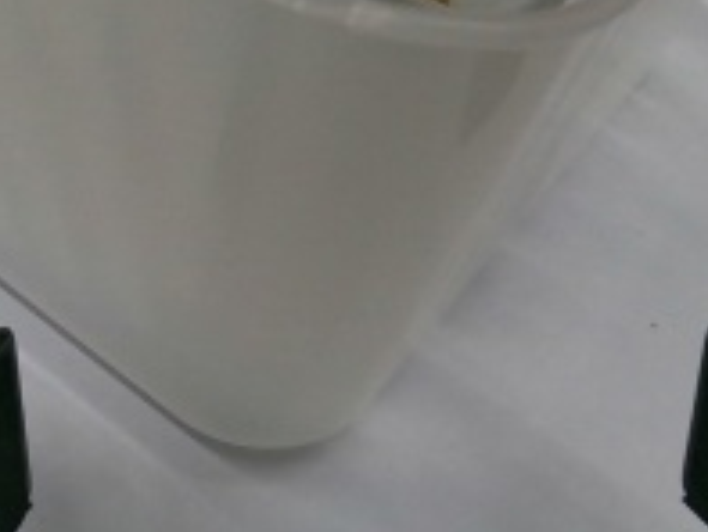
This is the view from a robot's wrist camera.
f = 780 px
- pixel (x=616, y=170) z-depth (mm): 223
- farther item, pixel (x=235, y=192) vs pixel (x=670, y=77): pixel (x=670, y=77)
- the plastic tub near (x=141, y=181) z-depth (mm): 92
